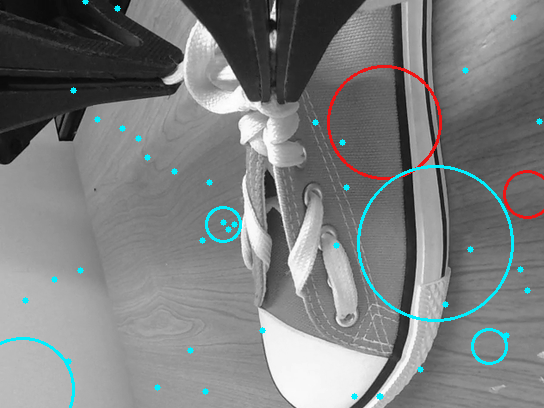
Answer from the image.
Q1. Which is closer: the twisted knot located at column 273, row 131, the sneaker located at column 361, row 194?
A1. the twisted knot

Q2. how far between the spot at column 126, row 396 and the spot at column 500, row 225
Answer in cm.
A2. approximately 68.1 centimetres

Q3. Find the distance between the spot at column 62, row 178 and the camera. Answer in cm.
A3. approximately 62.9 centimetres

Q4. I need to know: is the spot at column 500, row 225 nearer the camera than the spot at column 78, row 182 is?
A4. yes

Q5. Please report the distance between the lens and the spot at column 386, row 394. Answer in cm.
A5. approximately 14.0 centimetres

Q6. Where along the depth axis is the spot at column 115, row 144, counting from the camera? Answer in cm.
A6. approximately 41.8 centimetres

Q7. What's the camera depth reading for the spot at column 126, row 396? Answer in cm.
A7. approximately 60.3 centimetres

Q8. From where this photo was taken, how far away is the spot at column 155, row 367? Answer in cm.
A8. approximately 44.6 centimetres

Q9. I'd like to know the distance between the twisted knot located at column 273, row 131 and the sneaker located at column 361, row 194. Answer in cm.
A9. approximately 4.7 centimetres

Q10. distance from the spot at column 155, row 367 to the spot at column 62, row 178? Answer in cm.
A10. approximately 40.0 centimetres

